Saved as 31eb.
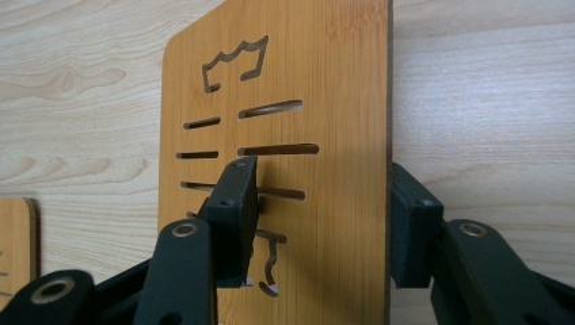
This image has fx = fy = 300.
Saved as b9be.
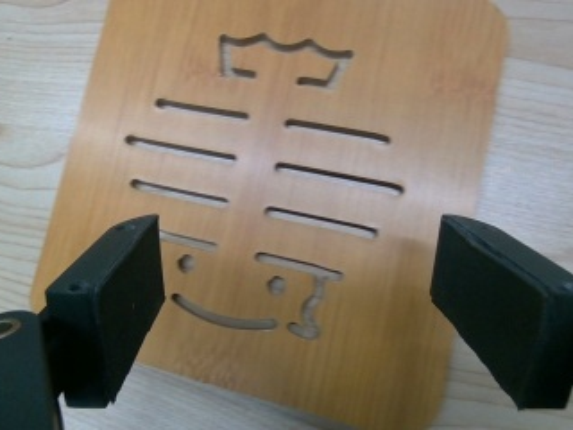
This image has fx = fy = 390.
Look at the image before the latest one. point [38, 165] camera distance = 22.4 cm.
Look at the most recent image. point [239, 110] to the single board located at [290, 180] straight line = 3.1 cm.
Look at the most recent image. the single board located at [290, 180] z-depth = 13.1 cm.
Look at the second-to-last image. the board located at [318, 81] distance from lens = 8.8 cm.
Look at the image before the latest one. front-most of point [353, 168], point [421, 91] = Point [353, 168].
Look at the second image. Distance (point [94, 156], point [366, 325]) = 11.3 cm.
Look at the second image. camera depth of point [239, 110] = 13.7 cm.
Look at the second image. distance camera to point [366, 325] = 12.3 cm.
